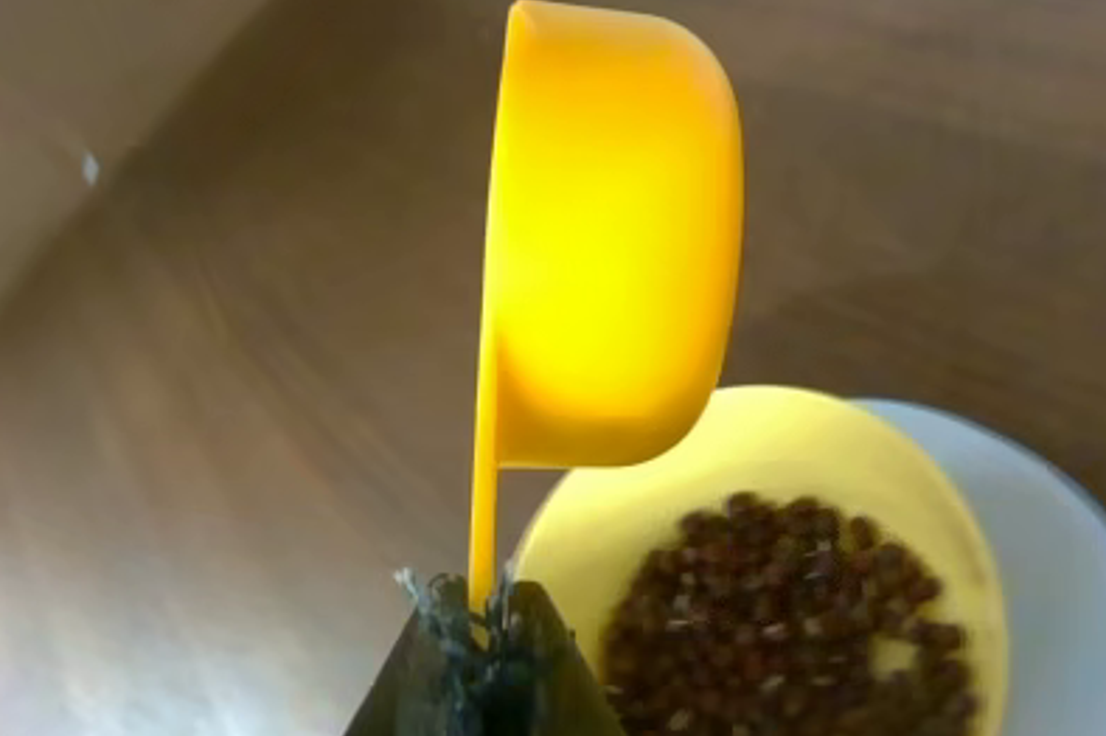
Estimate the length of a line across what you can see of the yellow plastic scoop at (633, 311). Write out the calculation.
Real size: about 3.0 cm
Edge pixels: (485, 302), (729, 317)
Size in pixels = sqrt((729 - 485)^2 + (317 - 302)^2) = 244 px
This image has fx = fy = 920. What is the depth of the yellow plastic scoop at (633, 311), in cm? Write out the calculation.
Distance from the camera = focal length * real size / size in pixels = 920 * 3.0 / 244 = 11.3 cm
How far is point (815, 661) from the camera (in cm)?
22.3
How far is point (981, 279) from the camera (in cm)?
30.9
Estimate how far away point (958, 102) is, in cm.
35.5
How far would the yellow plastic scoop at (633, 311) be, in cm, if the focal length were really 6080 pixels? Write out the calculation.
Distance from the camera = focal length * real size / size in pixels = 6080 * 3.0 / 244 = 74.8 cm
